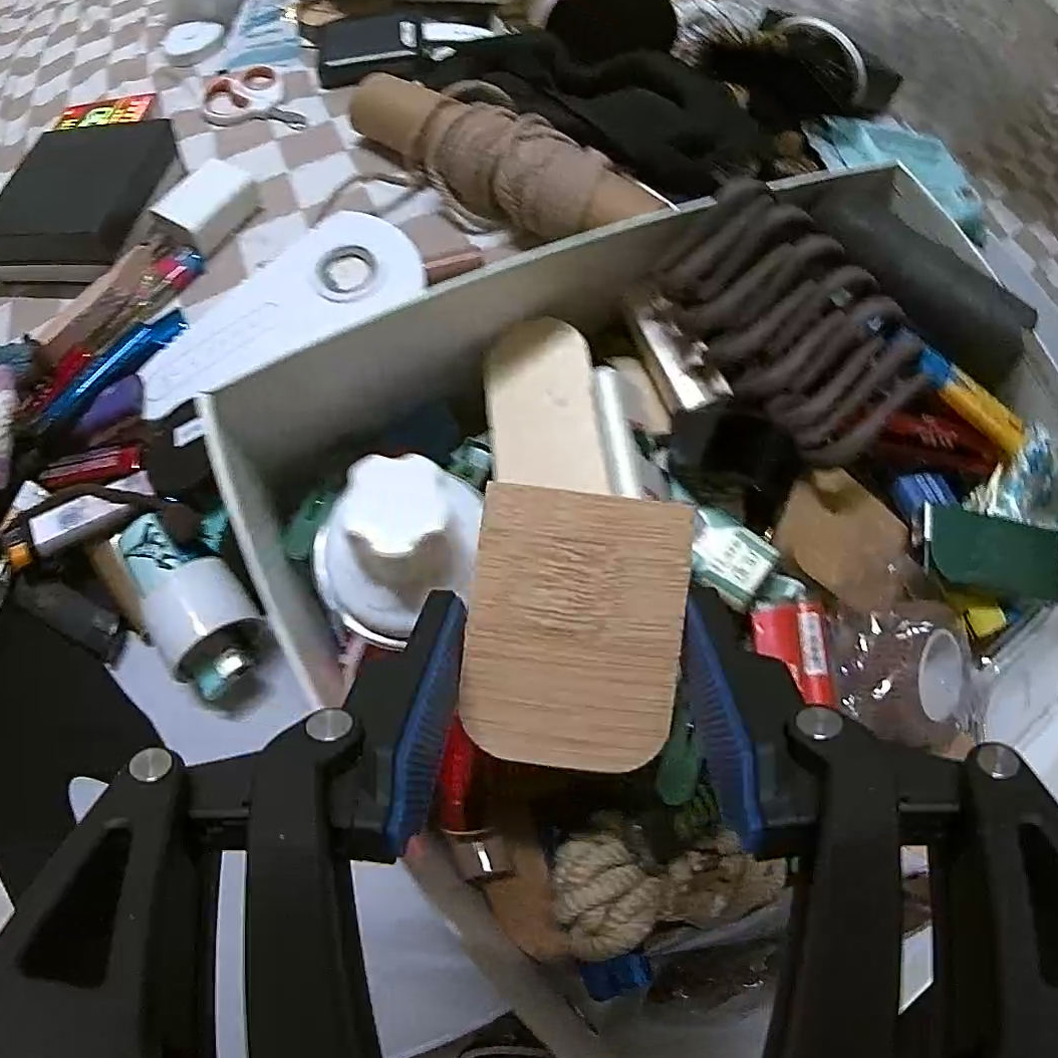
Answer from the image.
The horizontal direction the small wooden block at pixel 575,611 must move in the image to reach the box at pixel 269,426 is left.
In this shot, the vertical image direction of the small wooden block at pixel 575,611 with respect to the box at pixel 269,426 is down.
